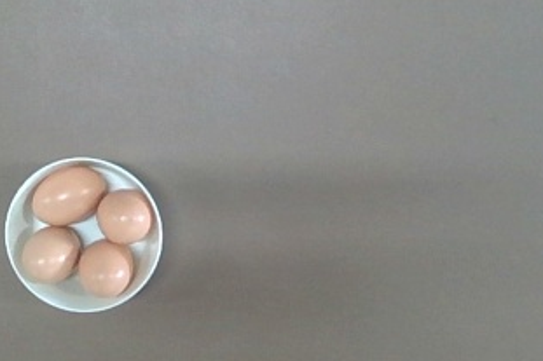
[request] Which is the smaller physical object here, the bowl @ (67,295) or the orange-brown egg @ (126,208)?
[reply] orange-brown egg
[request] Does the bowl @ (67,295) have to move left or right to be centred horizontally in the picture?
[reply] right
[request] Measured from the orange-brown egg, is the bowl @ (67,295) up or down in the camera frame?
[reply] down
